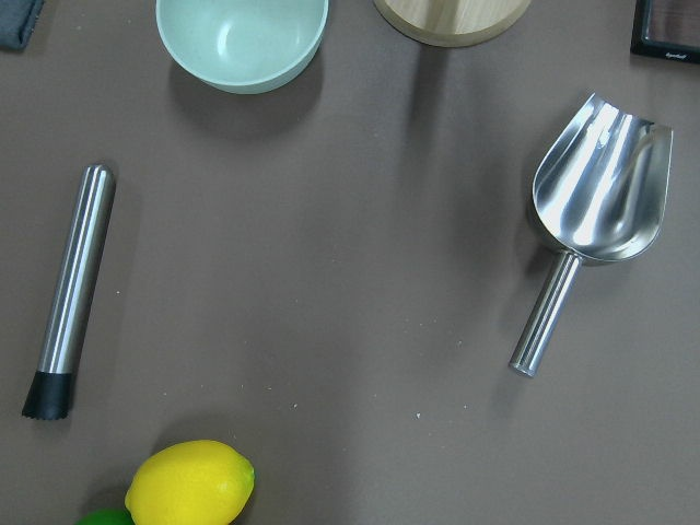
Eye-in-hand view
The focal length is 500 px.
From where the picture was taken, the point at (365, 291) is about 41.1 centimeters away.
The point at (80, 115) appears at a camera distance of 44.5 centimeters.
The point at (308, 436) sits 39.8 centimeters from the camera.
